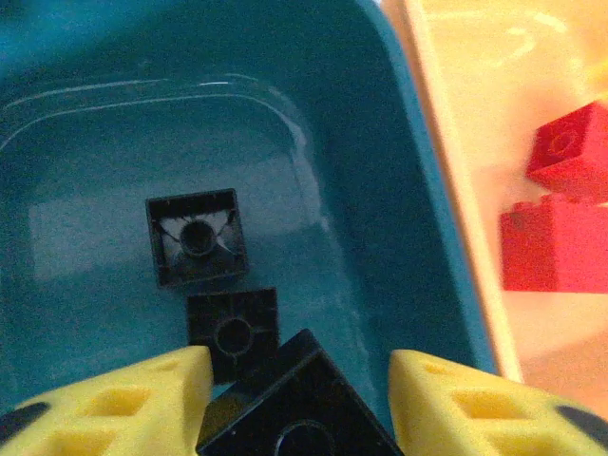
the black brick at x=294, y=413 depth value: 3.4 in.
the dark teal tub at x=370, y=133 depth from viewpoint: 5.2 in.
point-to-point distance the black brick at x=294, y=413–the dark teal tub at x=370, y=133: 3.7 in.
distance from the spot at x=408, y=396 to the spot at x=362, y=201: 3.2 in.
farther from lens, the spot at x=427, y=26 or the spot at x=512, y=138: The spot at x=512, y=138.
